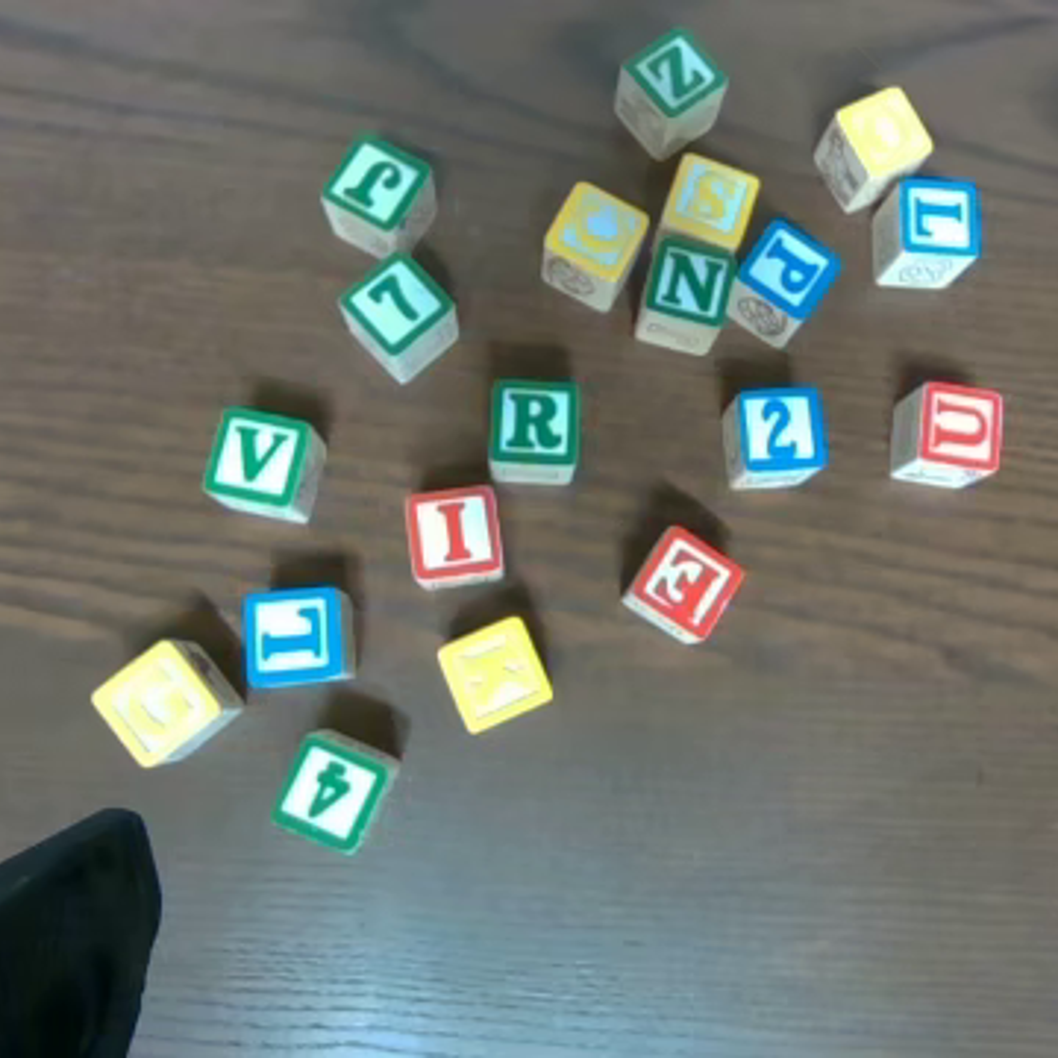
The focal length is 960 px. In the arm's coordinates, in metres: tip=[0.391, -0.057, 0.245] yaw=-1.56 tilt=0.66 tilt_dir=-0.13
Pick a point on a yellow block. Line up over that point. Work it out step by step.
Yellow block: pixel (492, 662)
Spot straight below the gripper: (523, 756)
Gap right in the picture ≈ -0.013 m
Gap up in the picture ≈ 0.032 m
Picture right, in the arm's axes = (cos(yaw), sin(yaw)) = (cos(-1.56), sin(-1.56)) = (0.011, -1.000)
Picture up, in the arm's axes = (-sin(yaw), cos(yaw)) = (1.000, 0.011)
Move = gap right × picture right + gap up × picture up = -0.013 × (0.011, -1.000) + 0.032 × (1.000, 0.011) = (0.032, 0.013) m
New position = tip + move = (0.391, -0.057) + (0.032, 0.013) = (0.423, -0.044) m
Length of the move = √(0.032² + 0.013²) = 0.035 m
Lined up already (within 0.02 m)? 0.035 ≥ 0.02, so no
